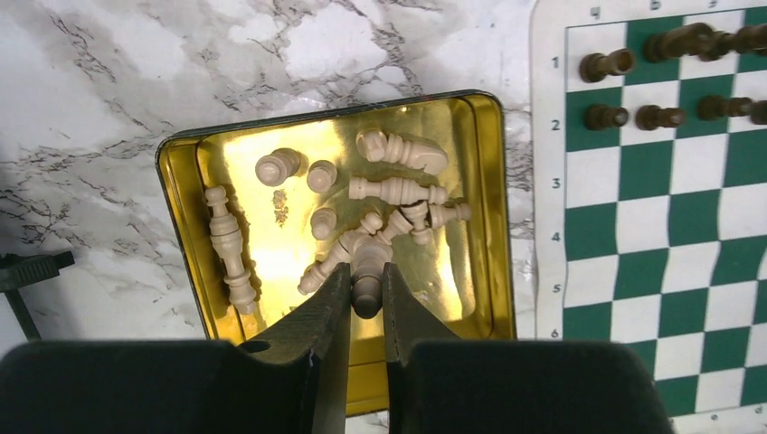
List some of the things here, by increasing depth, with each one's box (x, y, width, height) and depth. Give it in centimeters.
brown chess piece: [643, 23, 72, 39]; 20.6 cm
brown chess piece: [579, 49, 57, 34]; 22.9 cm
brown chess piece: [584, 104, 45, 27]; 23.6 cm
brown chess piece: [636, 105, 51, 25]; 23.8 cm
brown chess piece: [697, 95, 56, 25]; 24.3 cm
gold metal tray: [156, 90, 358, 325]; 26.5 cm
green and white chessboard: [531, 0, 236, 432]; 27.0 cm

